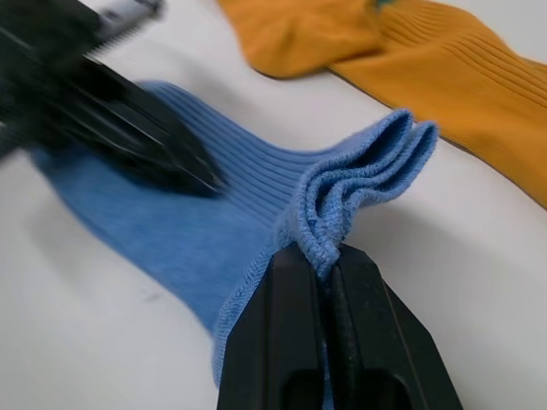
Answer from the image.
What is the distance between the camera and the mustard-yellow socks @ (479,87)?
0.177m
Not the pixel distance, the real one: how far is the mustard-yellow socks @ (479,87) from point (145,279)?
0.172m
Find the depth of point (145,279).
0.155m
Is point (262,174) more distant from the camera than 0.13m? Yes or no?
yes
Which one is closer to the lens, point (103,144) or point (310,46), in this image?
point (103,144)
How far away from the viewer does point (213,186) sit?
0.164m
